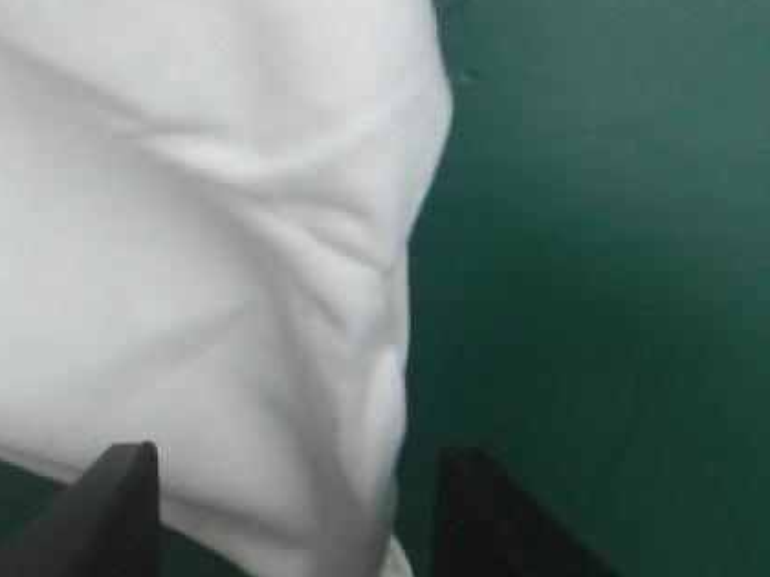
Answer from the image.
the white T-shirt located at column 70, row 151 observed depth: 140 millimeters.
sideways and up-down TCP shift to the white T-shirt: Left by 35 millimeters; up by 41 millimeters.
